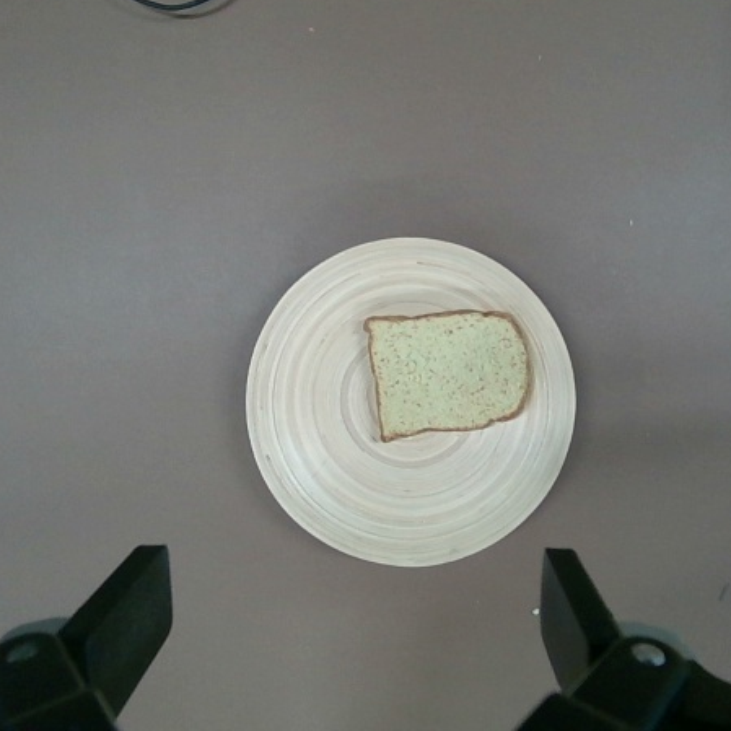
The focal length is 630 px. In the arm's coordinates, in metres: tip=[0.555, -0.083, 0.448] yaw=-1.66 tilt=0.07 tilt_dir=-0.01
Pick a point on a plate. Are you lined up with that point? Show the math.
Plate: pixel (342, 487)
Spot straight below the gripper: (389, 408)
Error right in the picture ≈ -0.046 m
Error up in the picture ≈ -0.076 m
Picture right, in the arm's axes = (cos(yaw), sin(yaw)) = (cos(-1.66), sin(-1.66)) = (-0.089, -0.996)
Picture up, in the arm's axes = (-sin(yaw), cos(yaw)) = (0.996, -0.089)
Move = error right × picture right + error up × picture up = -0.046 × (-0.089, -0.996) + (-0.076) × (0.996, -0.089) = (-0.072, 0.053) m
New position = tip + move = (0.555, -0.083) + (-0.072, 0.053) = (0.483, -0.030) m
Length of the move = √((-0.072)² + 0.053²) = 0.089 m
Lined up (within 0.02 m)? 0.089 ≥ 0.02, so no
